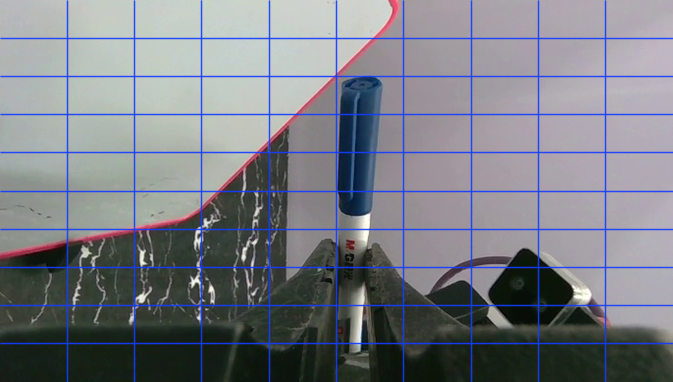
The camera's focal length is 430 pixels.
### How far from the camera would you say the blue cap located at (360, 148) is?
12.5 cm

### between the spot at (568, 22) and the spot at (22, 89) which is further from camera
The spot at (568, 22)

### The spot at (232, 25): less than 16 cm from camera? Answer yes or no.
No

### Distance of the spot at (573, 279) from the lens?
22.9 cm

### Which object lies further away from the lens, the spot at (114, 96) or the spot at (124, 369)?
The spot at (114, 96)

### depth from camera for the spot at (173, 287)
46.8 cm

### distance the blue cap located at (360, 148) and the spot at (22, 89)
15.6 cm

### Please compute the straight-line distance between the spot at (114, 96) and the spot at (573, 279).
26.7 cm

